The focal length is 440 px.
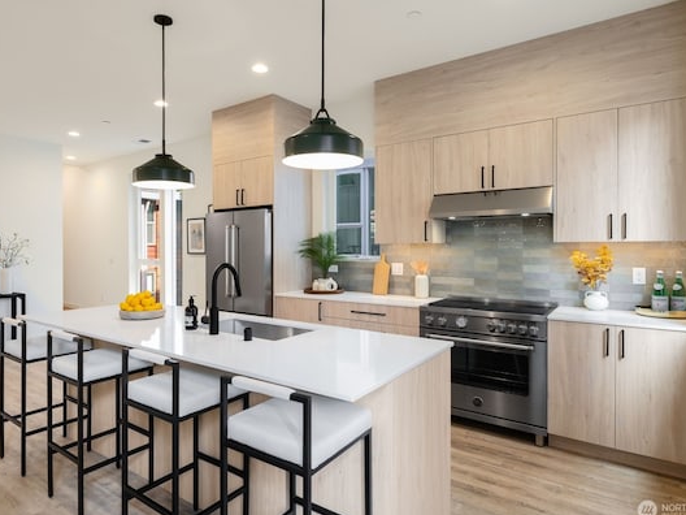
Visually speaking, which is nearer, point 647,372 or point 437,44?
point 647,372

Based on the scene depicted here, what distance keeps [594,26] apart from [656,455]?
276 cm

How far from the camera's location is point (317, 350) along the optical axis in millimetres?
1972

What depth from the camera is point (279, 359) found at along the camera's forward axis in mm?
1811

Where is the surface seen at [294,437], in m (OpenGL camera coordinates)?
(-0.17, -0.60, -1.47)

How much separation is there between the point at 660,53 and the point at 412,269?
2.34 meters

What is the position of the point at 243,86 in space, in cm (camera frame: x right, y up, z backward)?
(-93, 159, -405)

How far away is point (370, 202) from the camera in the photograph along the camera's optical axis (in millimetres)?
4639

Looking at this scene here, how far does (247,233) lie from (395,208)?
1.50m

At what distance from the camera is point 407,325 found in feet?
11.6

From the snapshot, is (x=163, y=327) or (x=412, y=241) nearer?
(x=163, y=327)

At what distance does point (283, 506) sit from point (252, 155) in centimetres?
338

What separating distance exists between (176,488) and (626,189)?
10.4ft

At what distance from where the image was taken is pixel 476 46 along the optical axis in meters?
3.36

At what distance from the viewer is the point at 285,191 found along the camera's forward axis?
4.41m

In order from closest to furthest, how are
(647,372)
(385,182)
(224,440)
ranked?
(224,440)
(647,372)
(385,182)

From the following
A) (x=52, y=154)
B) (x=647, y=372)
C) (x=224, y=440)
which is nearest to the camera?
(x=224, y=440)

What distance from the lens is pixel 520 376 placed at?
10.2 ft

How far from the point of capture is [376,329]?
3.67 meters

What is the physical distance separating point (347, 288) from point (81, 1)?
318 cm

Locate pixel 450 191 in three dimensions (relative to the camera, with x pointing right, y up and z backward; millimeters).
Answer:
(866, 534, -3636)

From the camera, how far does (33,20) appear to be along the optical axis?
9.17 feet
